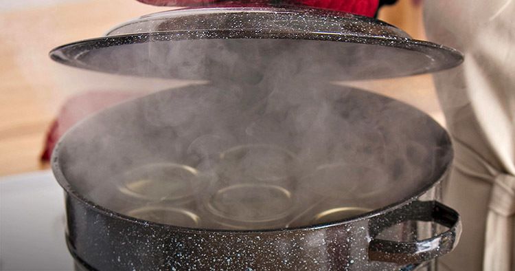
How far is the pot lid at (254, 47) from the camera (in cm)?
102.3
